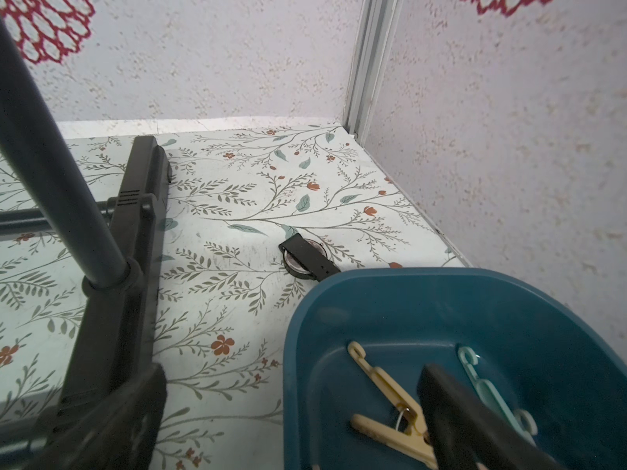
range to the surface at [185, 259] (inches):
9.0
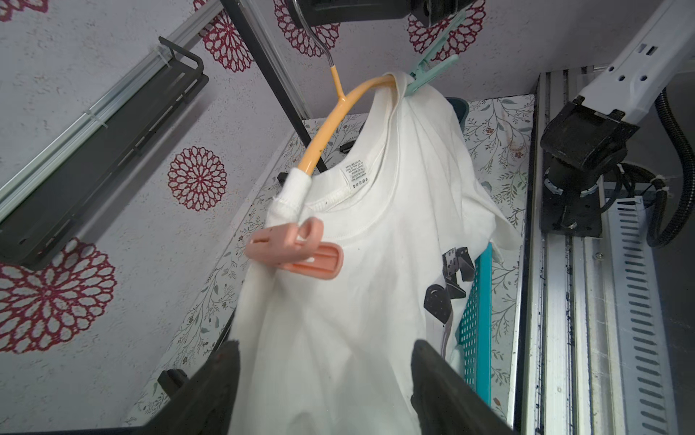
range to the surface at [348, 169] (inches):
8.3
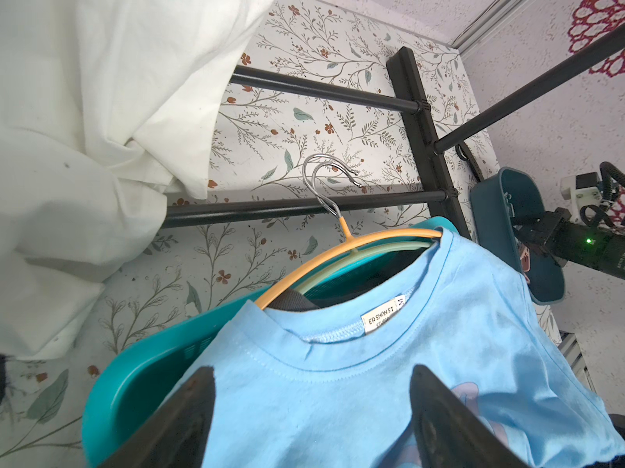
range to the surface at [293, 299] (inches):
6.8
